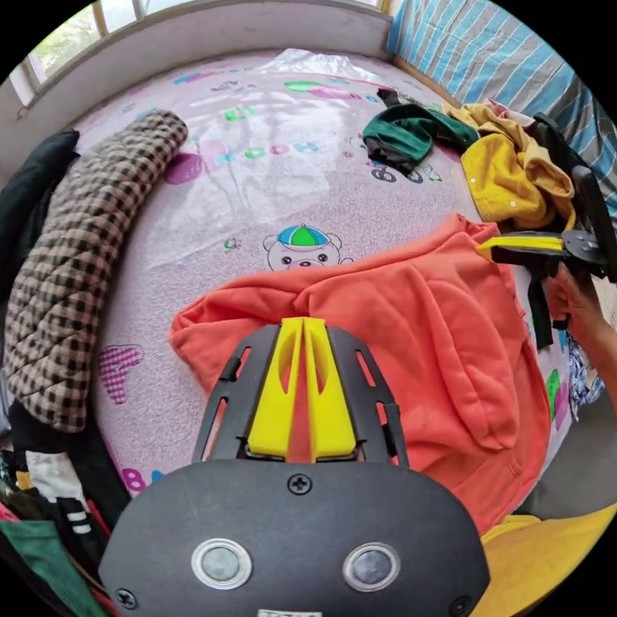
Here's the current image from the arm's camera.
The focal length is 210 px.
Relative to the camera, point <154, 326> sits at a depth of 23.1 centimetres.
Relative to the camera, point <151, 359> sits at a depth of 21.8 centimetres.
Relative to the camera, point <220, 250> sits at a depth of 27.4 centimetres.
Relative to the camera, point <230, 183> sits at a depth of 31.3 centimetres.
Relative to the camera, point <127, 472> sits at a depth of 17.1 centimetres.
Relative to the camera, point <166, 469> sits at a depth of 17.7 centimetres.
